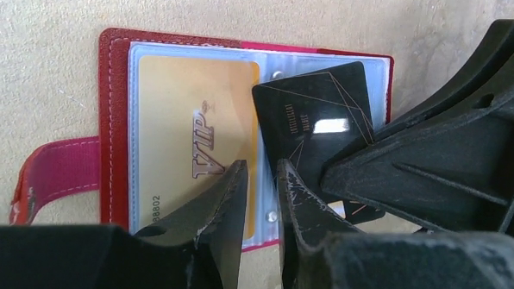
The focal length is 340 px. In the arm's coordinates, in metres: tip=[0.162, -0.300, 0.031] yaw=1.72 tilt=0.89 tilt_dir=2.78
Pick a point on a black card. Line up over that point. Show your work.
Black card: at (315, 120)
Going straight down, the gripper lands at: (249, 161)
Error right in the image ≈ 0.031 m
Error up in the image ≈ 0.019 m
Image right, in the arm's axes = (cos(yaw), sin(yaw)) = (cos(1.72), sin(1.72)) = (-0.149, 0.989)
Image up, in the arm's axes = (-sin(yaw), cos(yaw)) = (-0.989, -0.149)
Move = error right × image right + error up × image up = 0.031 × (-0.149, 0.989) + 0.019 × (-0.989, -0.149) = (-0.023, 0.028) m
Target = tip + move = (0.162, -0.300) + (-0.023, 0.028) = (0.139, -0.272) m
Length of the move = √((-0.023)² + 0.028²) = 0.036 m
Lined up to begin with (within 0.02 m)? 0.036 ≥ 0.02, so no
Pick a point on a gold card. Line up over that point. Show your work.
Gold card: at (198, 122)
Going straight down, the gripper lands at: (249, 161)
Error right in the image ≈ -0.025 m
Error up in the image ≈ 0.020 m
Image right, in the arm's axes = (cos(yaw), sin(yaw)) = (cos(1.72), sin(1.72)) = (-0.149, 0.989)
Image up, in the arm's axes = (-sin(yaw), cos(yaw)) = (-0.989, -0.149)
Move = error right × image right + error up × image up = -0.025 × (-0.149, 0.989) + 0.020 × (-0.989, -0.149) = (-0.016, -0.028) m
Target = tip + move = (0.162, -0.300) + (-0.016, -0.028) = (0.146, -0.328) m
Length of the move = √((-0.016)² + (-0.028)²) = 0.032 m
Lined up to begin with (within 0.02 m)? 0.032 ≥ 0.02, so no
